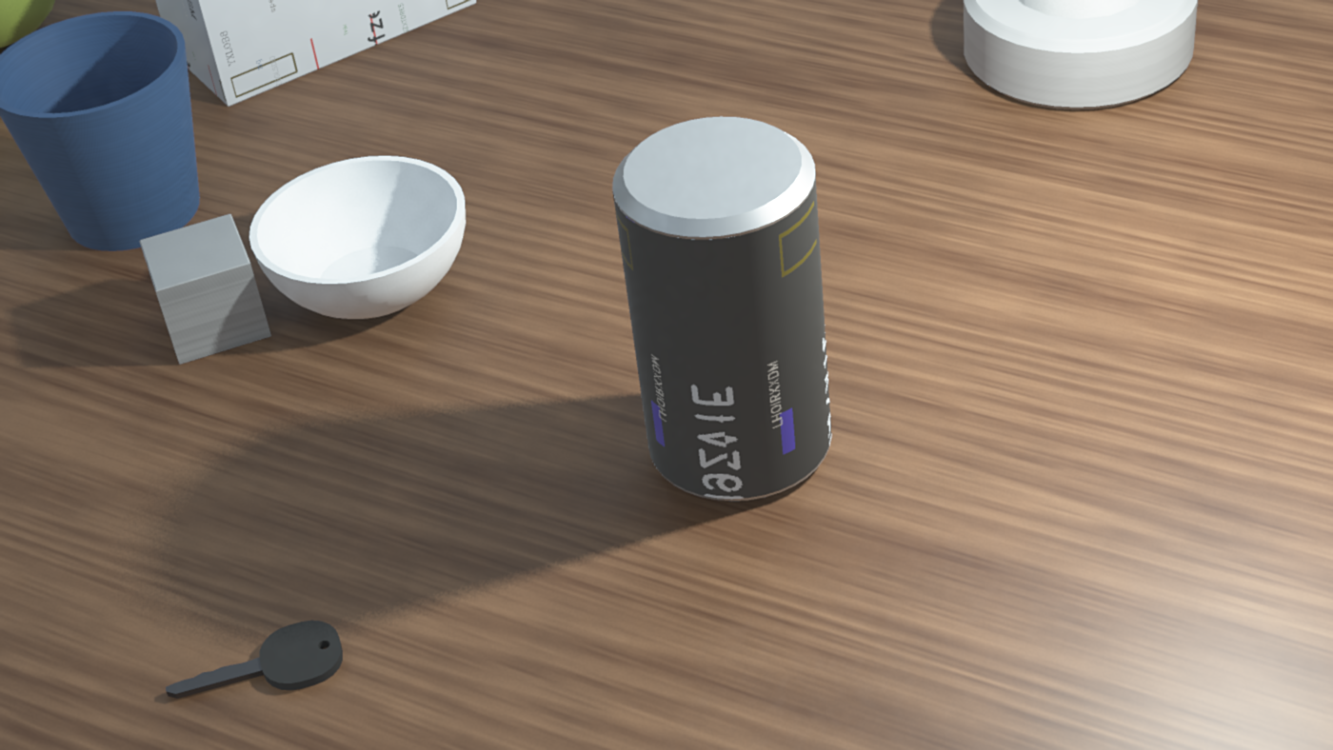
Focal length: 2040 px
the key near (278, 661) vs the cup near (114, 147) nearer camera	the key
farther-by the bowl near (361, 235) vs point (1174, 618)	19.5 centimetres
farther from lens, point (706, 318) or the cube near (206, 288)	the cube near (206, 288)
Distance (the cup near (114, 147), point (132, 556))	19.2 centimetres
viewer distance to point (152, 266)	79.5 centimetres
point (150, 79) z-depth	88.5 centimetres
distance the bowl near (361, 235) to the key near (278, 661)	23.3 centimetres
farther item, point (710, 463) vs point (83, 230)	point (83, 230)
